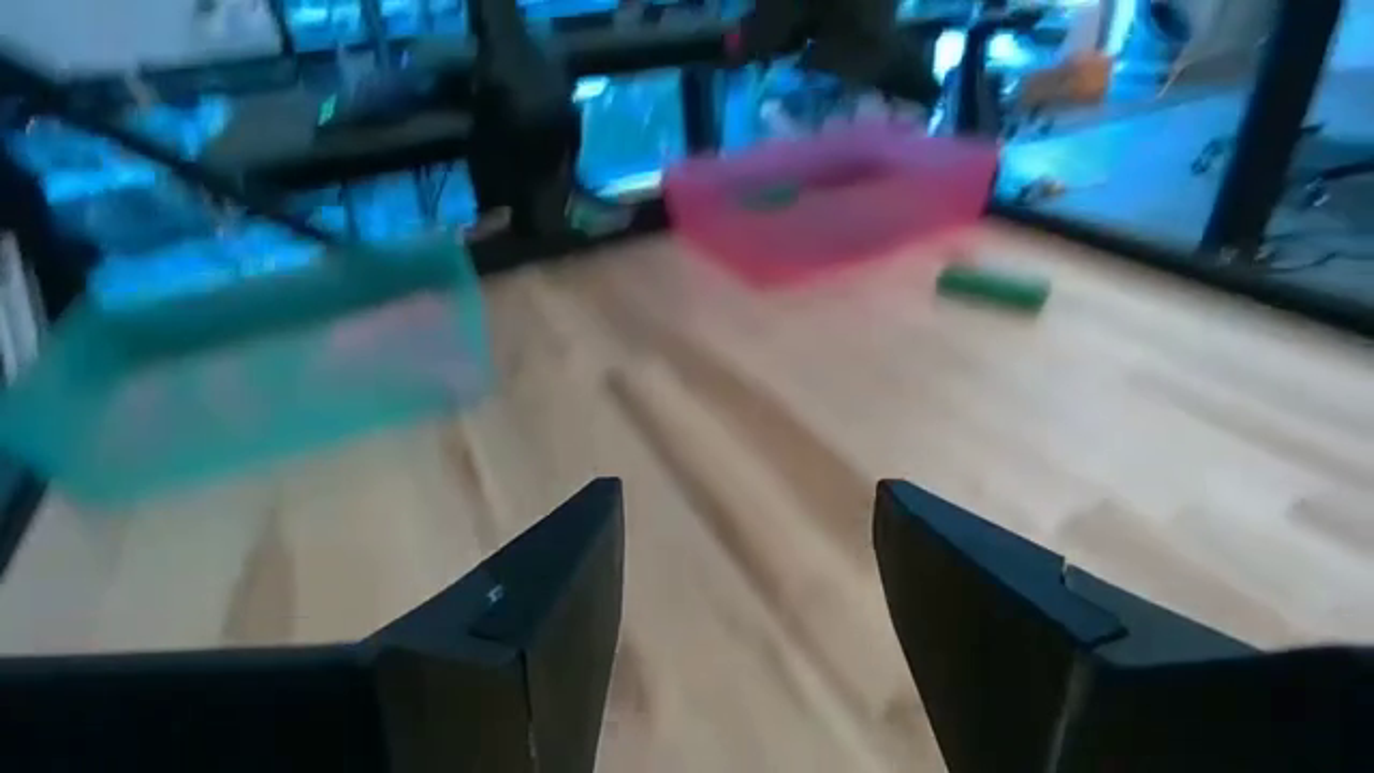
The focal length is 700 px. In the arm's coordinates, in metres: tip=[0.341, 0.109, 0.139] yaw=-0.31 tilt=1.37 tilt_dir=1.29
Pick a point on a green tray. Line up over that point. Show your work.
Green tray: at (198, 385)
Where the gripper would land: below the image
Error right in the image ≈ -0.297 m
Error up in the image ≈ 0.235 m
Image right, in the arm's axes = (cos(yaw), sin(yaw)) = (cos(-0.31), sin(-0.31)) = (0.952, -0.305)
Image up, in the arm's axes = (-sin(yaw), cos(yaw)) = (0.305, 0.952)
Move = error right × image right + error up × image up = -0.297 × (0.952, -0.305) + 0.235 × (0.305, 0.952) = (-0.211, 0.314) m
Target = tip + move = (0.341, 0.109) + (-0.211, 0.314) = (0.130, 0.423) m
Distance to move = √((-0.211)² + 0.314²) = 0.378 m
Lined up before moving (within 0.02 m)? 0.378 ≥ 0.02, so no
